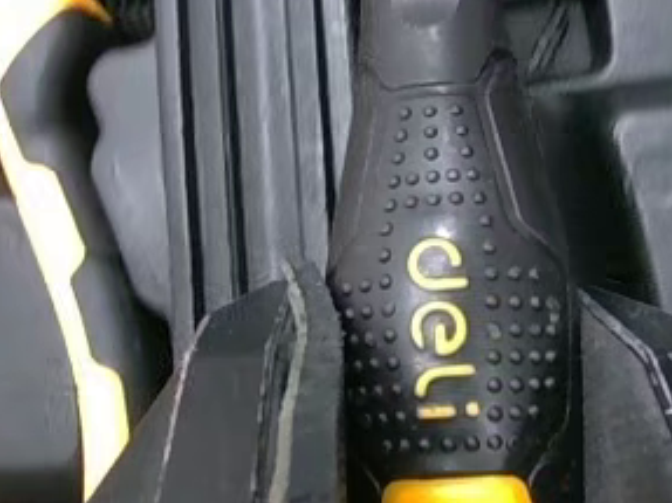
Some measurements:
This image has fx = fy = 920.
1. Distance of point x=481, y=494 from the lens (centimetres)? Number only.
8.2
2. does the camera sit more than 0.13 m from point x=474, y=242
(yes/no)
No.
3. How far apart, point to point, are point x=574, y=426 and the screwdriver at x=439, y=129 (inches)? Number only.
1.2
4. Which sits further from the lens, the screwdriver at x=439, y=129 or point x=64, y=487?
point x=64, y=487
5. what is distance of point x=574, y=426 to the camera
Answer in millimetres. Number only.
84
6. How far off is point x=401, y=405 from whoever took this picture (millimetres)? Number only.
84
